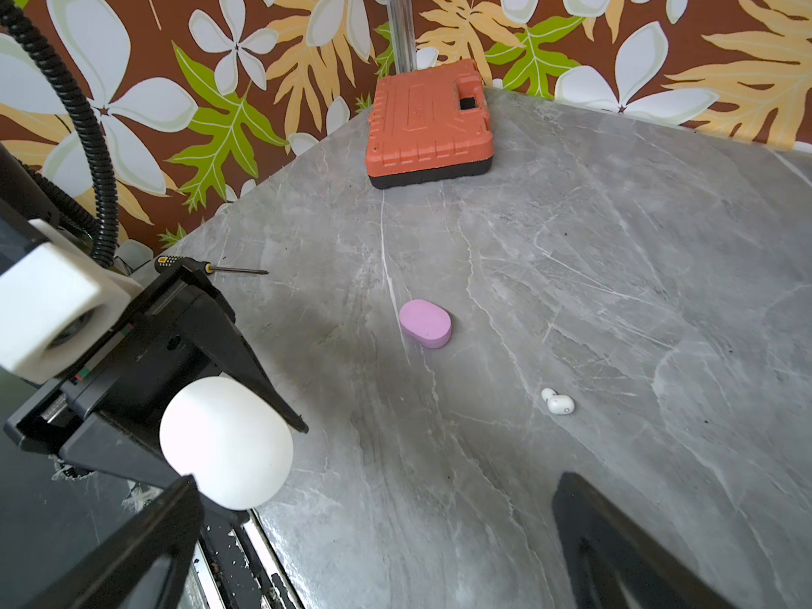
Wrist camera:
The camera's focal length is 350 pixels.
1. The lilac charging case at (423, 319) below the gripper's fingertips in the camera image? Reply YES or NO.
NO.
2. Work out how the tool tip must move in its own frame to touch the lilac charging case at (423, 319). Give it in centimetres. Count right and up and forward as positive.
[+5.9, -10.5, +26.4]
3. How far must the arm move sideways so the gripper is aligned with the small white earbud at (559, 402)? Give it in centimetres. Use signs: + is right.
+16.8
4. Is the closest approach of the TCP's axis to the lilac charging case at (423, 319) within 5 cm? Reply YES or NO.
NO.
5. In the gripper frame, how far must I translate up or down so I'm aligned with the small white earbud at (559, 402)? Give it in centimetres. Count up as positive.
-13.2
